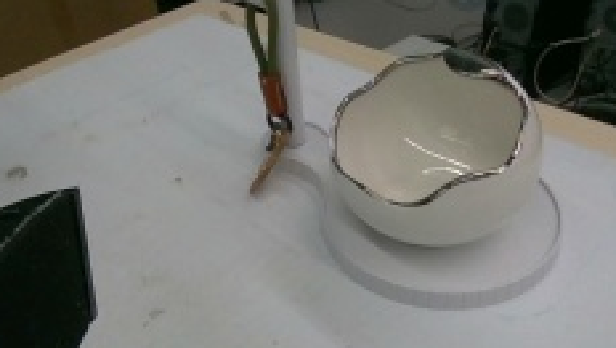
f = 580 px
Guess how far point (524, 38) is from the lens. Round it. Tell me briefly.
The estimated depth of point (524, 38) from the camera is 175 cm.
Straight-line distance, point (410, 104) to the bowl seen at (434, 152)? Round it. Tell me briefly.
Going straight from point (410, 104) to the bowl seen at (434, 152) covers 4 cm.
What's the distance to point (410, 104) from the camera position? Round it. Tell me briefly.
In camera coordinates, point (410, 104) has a depth of 40 cm.
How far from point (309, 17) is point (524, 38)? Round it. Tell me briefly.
Between point (524, 38) and point (309, 17), the distance is 111 cm.
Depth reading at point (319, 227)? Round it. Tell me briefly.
The range from the camera to point (319, 227) is 42 cm.
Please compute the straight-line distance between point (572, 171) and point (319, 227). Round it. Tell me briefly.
The segment joining point (572, 171) and point (319, 227) has a length of 21 cm.
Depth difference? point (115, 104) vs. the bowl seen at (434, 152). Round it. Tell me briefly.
Relative to the bowl seen at (434, 152), point (115, 104) is further back by 21 cm.
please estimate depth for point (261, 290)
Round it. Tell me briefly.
In this image, the depth of point (261, 290) is roughly 38 cm.
